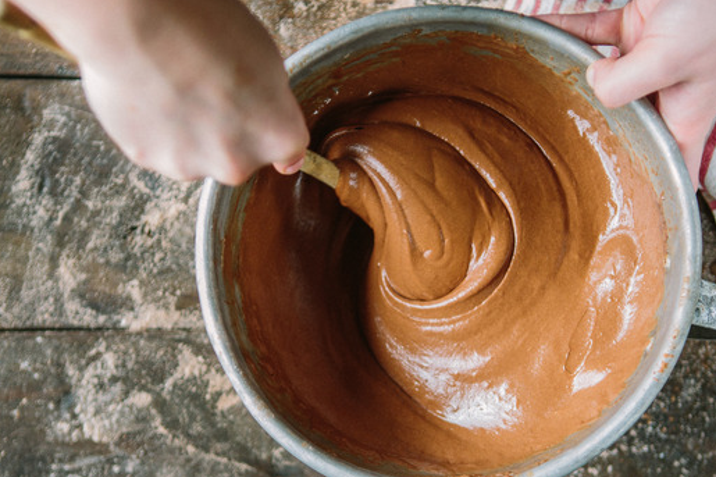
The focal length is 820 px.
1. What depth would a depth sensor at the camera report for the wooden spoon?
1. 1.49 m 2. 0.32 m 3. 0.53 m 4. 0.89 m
2
